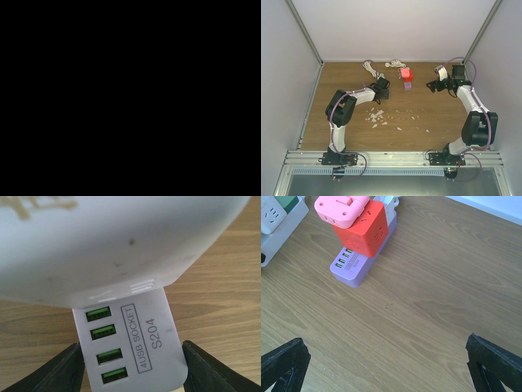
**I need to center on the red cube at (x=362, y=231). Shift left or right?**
Left

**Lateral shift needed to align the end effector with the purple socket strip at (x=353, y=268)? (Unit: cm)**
Left: 5.3 cm

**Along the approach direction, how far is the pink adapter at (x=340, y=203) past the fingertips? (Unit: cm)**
17.2 cm

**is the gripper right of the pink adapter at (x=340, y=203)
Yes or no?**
Yes

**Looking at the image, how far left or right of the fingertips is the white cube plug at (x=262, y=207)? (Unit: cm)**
Left: 19.6 cm

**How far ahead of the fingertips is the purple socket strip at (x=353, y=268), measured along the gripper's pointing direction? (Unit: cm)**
18.5 cm

